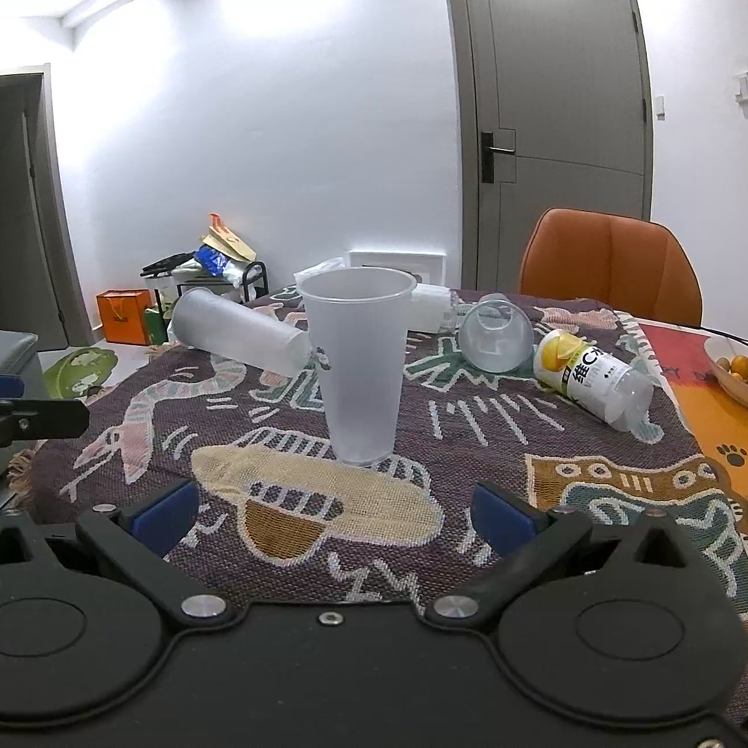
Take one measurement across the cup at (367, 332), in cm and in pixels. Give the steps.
True span: about 15.0 cm
Edge pixels: (353, 267), (392, 450)
Apparent span = sqrt((392 - 353)^2 + (450 - 267)^2) = 187 px
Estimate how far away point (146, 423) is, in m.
0.416
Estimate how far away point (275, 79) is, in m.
1.643
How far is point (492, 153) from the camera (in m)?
1.525
